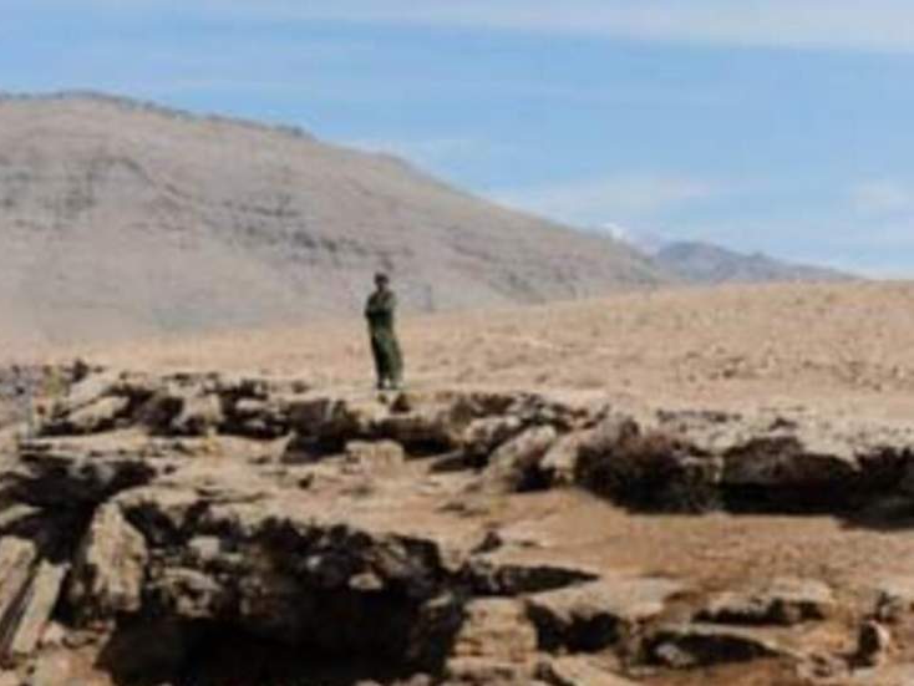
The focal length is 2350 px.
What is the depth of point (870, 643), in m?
10.59
